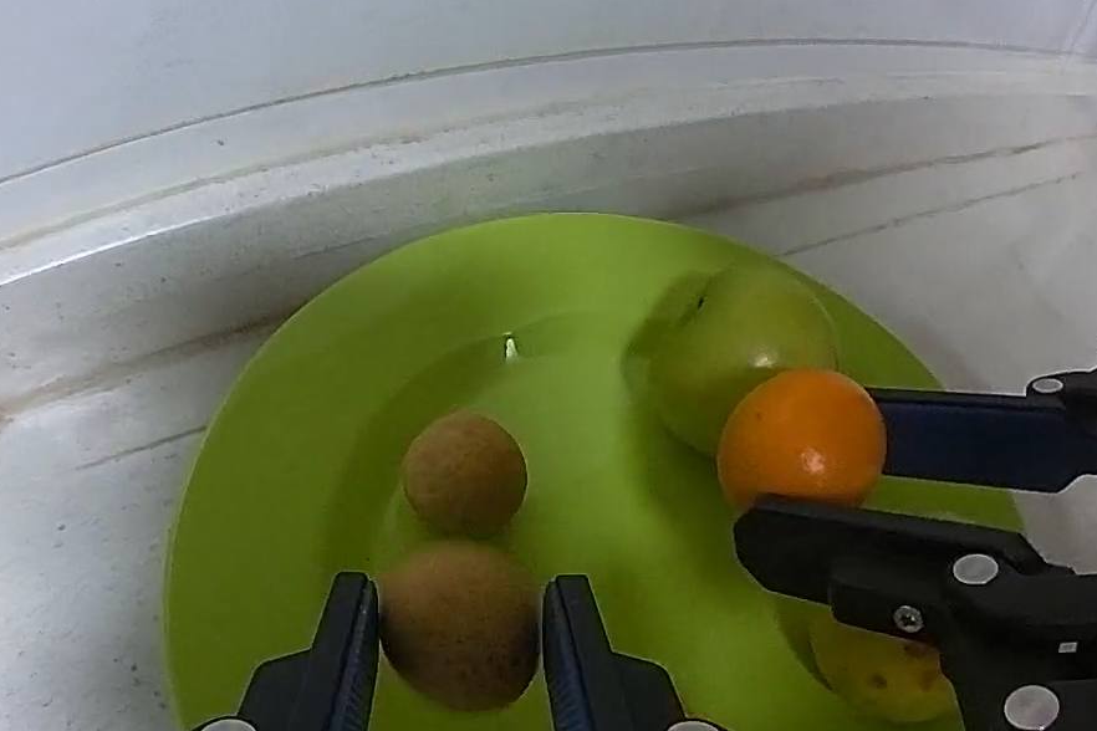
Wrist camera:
Operator: Suppose the small orange fruit at pixel (804, 436) was accidentally set down in the brown speckled fruit at pixel (458, 633)'s spot. To return it, should it go left or right in this view?
Robot: right
Operator: If the arm slides the brown speckled fruit at pixel (458, 633) to the right in the image, does that move it toward or away from the small orange fruit at pixel (804, 436)?
Robot: toward
